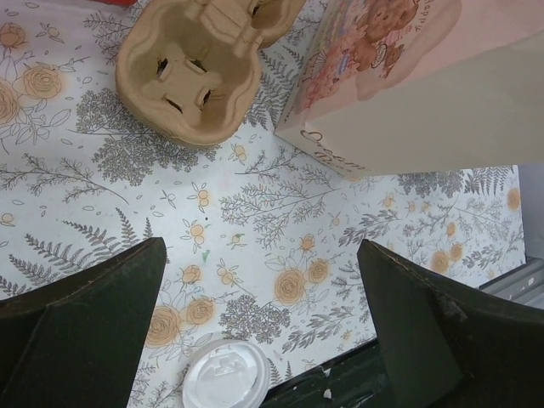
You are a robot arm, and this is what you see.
Which of the spot at (x=393, y=237) and the spot at (x=405, y=79) is at the front, depth-wise?
The spot at (x=405, y=79).
In this picture, how far from the camera is the spot at (x=220, y=167)? (in meters)
0.344 m.
Give the depth of the spot at (x=412, y=143) relative to the camera. (in meters)
0.271 m.
The spot at (x=172, y=376) is less than 0.5 m from camera, true?
Yes.
Could you estimate how far the spot at (x=319, y=295) is from the camera? (in meters)
0.403 m.
